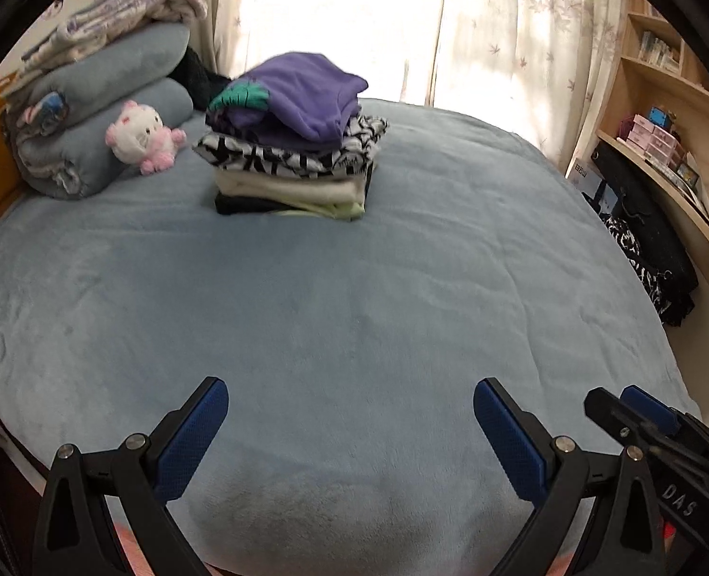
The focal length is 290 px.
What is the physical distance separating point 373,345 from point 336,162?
0.763ft

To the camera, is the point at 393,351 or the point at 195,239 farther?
the point at 195,239

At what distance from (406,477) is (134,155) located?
2.842 feet

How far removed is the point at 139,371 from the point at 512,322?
46.1 centimetres

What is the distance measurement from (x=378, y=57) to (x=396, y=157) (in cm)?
82.9

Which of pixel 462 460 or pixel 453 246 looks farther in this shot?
pixel 453 246

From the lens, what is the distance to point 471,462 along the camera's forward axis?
0.22m

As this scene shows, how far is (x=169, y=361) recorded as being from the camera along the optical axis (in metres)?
0.26

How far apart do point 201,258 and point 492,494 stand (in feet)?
1.49

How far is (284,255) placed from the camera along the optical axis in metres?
0.39

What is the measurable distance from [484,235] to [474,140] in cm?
63.3

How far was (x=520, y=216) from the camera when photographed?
1.883 feet

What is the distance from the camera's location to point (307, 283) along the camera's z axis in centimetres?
35.4

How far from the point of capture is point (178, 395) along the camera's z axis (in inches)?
9.40

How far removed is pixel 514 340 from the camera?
332 mm

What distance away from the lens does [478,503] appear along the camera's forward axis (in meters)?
0.19

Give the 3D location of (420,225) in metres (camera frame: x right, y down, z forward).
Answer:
(0.110, -0.105, 0.473)

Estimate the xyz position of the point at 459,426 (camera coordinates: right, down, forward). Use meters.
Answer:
(0.102, 0.132, 0.247)

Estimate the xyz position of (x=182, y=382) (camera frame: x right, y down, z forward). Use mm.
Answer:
(-175, 95, 250)

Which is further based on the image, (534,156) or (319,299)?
(534,156)

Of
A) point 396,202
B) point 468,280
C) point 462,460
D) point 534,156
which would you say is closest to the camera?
point 462,460

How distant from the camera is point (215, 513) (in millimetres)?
165

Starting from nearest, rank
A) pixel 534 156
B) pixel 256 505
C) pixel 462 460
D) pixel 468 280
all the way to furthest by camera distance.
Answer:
1. pixel 256 505
2. pixel 462 460
3. pixel 468 280
4. pixel 534 156
